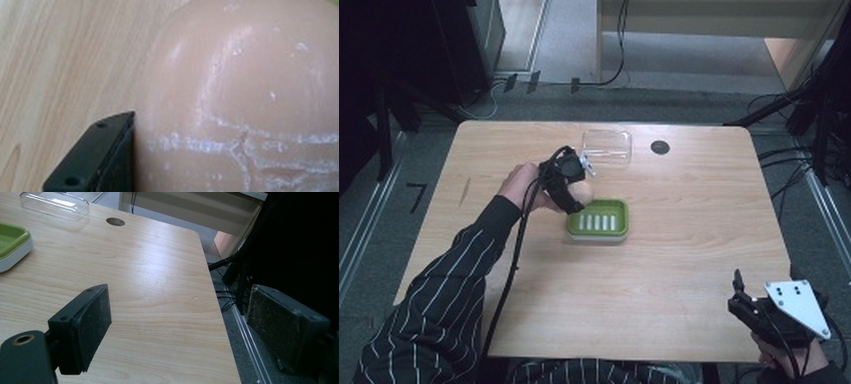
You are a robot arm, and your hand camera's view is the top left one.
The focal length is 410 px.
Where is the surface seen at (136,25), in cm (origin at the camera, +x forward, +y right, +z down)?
(19.8, -1.5, -3.3)

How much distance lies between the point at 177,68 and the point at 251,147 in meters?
0.02

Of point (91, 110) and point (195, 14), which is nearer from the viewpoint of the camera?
point (195, 14)

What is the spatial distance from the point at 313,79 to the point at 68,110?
0.15m

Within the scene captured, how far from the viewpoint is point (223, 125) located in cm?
7.3

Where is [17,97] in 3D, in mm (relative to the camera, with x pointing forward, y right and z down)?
(210, -74, 1)

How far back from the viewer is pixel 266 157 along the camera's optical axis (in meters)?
0.07

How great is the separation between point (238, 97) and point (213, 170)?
0.01 meters

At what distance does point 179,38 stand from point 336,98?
1.26 inches

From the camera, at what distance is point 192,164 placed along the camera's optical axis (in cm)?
7.5

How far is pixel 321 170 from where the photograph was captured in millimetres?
72

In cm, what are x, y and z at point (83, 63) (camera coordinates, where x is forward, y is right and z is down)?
(20.2, -4.0, -1.5)

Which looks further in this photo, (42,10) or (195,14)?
(42,10)

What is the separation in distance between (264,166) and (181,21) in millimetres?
33

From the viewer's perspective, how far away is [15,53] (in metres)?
0.21

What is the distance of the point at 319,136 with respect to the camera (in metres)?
0.07

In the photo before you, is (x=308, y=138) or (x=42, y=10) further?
(x=42, y=10)

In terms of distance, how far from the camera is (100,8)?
0.20 m

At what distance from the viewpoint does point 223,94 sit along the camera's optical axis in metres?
0.07

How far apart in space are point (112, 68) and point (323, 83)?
0.14 meters

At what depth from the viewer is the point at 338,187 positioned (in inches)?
2.84
